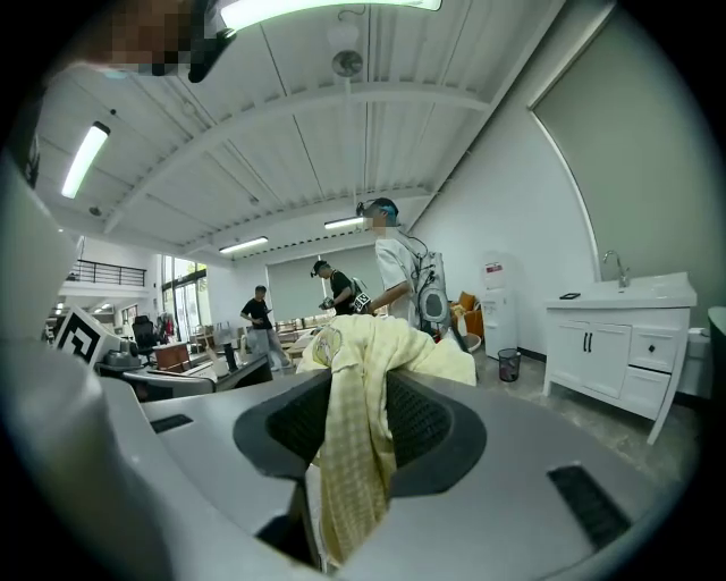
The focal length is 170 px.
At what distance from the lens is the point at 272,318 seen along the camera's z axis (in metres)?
4.21

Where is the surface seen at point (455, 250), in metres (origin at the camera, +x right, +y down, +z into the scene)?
(1.523, -0.643, 2.638)

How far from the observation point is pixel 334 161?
1902 millimetres

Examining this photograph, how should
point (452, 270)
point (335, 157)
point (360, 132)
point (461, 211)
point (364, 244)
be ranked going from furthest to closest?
point (364, 244), point (452, 270), point (461, 211), point (335, 157), point (360, 132)

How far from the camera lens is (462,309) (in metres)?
1.66

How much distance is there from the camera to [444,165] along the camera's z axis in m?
2.10

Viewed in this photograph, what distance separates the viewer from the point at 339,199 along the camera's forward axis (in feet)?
8.97

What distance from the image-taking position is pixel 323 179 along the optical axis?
2219 millimetres

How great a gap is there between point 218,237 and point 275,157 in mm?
2204

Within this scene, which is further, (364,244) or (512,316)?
(364,244)

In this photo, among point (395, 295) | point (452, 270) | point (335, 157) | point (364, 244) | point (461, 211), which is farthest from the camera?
point (364, 244)

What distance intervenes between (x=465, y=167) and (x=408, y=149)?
2.728ft

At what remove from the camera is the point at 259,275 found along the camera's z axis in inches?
162.31

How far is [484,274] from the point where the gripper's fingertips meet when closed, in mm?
2192

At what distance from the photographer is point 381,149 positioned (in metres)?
1.82

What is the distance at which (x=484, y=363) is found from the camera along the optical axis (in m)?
1.67

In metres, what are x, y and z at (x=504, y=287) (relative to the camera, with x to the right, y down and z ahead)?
(1.607, -0.011, 1.653)

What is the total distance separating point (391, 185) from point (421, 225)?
1.30 m

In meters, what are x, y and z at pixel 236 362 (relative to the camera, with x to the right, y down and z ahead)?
(-0.862, 0.499, 0.949)

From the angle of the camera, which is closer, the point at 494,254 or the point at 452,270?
the point at 494,254

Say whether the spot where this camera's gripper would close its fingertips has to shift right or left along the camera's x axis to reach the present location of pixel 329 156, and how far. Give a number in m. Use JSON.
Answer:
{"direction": "left", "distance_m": 0.421}

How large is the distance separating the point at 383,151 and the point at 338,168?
64.7cm

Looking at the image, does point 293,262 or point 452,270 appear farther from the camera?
point 293,262

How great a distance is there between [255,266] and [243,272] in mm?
430

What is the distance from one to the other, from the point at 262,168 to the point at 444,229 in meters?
2.96

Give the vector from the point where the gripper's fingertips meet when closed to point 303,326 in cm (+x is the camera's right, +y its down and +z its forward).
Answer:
(-158.0, 93.0, 417.6)

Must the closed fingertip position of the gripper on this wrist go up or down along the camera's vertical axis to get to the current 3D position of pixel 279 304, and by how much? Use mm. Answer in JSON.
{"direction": "down", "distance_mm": 367}
